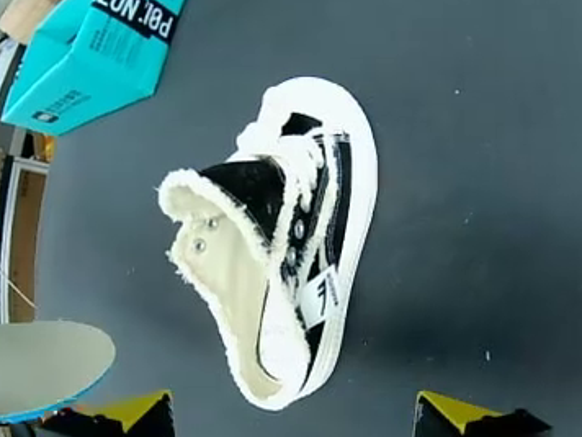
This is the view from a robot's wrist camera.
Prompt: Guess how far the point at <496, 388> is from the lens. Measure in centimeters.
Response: 19.6 centimeters

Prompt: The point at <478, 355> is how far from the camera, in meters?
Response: 0.208 meters

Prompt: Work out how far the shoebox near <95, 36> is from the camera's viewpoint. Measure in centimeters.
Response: 33.2 centimeters

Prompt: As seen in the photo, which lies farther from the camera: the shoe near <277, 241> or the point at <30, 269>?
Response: the point at <30, 269>

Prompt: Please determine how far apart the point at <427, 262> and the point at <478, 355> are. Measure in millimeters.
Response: 80 millimeters

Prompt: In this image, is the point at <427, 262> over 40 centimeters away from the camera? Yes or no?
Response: no

